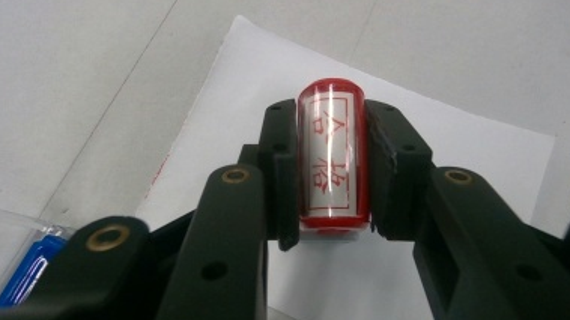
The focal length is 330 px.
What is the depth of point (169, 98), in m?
0.147
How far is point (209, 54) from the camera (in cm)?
15.3
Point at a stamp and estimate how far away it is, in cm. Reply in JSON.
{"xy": [331, 160], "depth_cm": 10.1}
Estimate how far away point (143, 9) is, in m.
0.160
